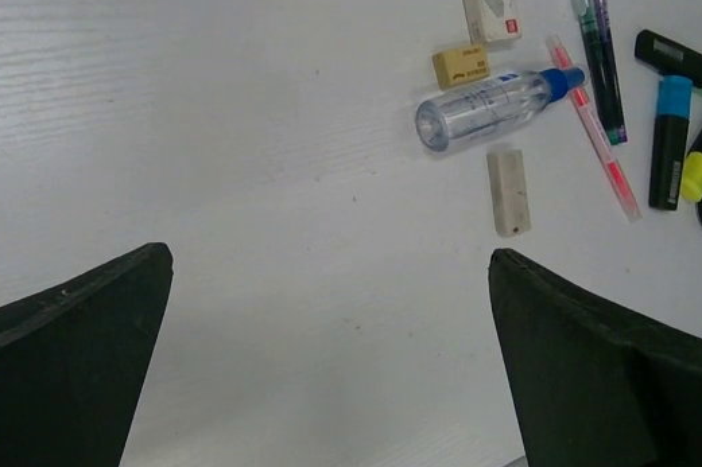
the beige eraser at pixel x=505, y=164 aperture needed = 2.2 cm.
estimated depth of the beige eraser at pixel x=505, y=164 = 33.7 cm.
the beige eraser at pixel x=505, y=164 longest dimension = 5.5 cm.
